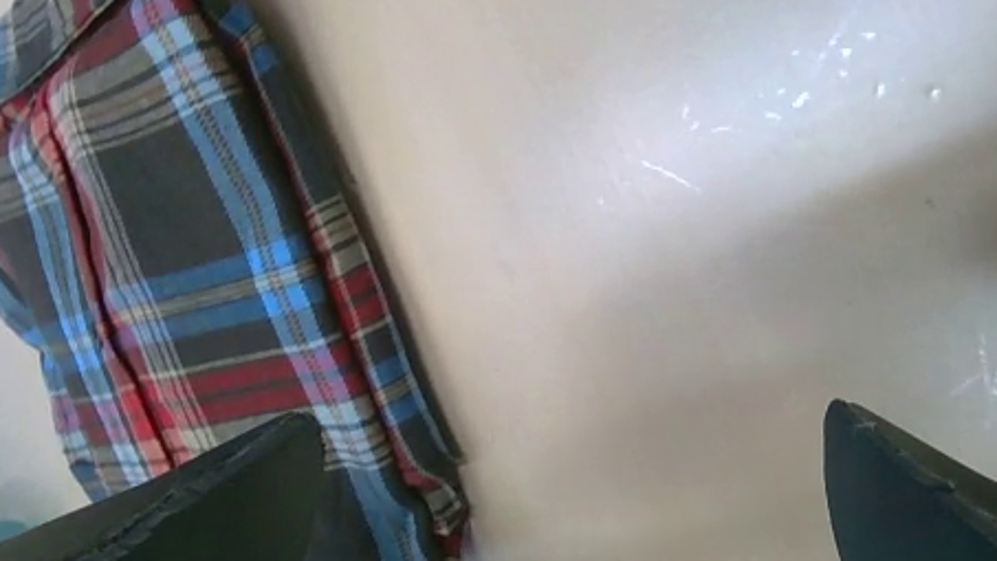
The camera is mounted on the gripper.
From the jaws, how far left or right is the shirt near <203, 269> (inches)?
left: 4.7 in

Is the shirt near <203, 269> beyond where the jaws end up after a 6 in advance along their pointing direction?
no

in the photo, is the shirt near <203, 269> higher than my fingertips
yes

